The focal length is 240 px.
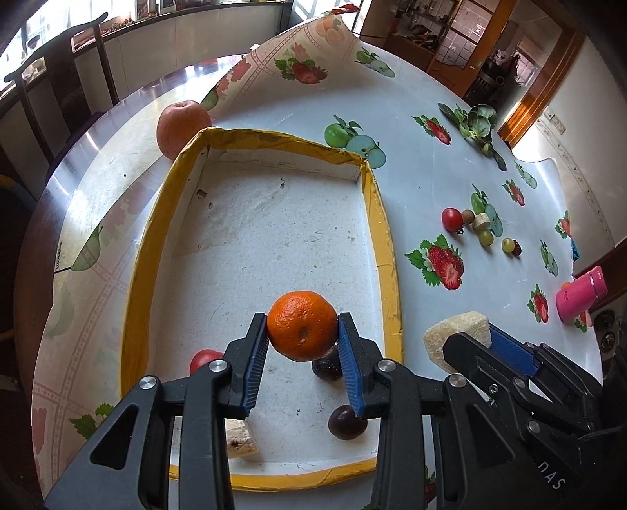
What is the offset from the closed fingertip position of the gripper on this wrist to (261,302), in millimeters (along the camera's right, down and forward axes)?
(-33, 2, 63)

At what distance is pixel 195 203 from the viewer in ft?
0.72

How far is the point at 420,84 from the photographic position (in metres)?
0.39

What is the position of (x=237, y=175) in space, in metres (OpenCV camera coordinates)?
(-0.069, -0.088, 0.244)

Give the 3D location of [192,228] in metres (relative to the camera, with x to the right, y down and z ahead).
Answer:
(-0.101, -0.027, 0.208)

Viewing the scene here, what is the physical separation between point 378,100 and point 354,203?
0.767 ft

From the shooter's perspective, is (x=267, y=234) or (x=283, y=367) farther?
(x=267, y=234)

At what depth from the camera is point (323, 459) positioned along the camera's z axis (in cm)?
13.9

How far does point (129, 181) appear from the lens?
261 mm

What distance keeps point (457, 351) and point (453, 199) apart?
288 millimetres

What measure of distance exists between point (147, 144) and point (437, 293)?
45.4cm

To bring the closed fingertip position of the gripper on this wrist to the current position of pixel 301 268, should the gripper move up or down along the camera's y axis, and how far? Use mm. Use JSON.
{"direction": "up", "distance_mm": 25}

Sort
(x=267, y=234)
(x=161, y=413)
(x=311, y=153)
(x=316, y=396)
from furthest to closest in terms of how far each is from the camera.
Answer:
(x=311, y=153), (x=267, y=234), (x=316, y=396), (x=161, y=413)

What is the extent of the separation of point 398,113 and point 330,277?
32.1 centimetres

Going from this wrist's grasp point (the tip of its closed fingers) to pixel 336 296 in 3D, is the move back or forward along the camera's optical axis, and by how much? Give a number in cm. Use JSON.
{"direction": "forward", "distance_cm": 7.7}

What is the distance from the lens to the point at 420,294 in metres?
0.23

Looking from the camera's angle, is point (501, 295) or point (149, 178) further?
point (501, 295)

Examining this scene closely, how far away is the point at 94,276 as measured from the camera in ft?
0.51

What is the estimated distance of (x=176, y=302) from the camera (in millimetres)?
177

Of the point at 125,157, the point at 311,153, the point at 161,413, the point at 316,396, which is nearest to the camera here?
the point at 161,413

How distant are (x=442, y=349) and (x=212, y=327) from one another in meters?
0.16

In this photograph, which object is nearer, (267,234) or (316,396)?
(316,396)

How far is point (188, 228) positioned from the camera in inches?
8.12

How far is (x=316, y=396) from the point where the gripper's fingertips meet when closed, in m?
0.08

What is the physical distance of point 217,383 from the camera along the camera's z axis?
7.2cm

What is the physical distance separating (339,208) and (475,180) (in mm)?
296

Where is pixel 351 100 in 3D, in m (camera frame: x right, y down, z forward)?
(0.081, -0.254, 0.326)
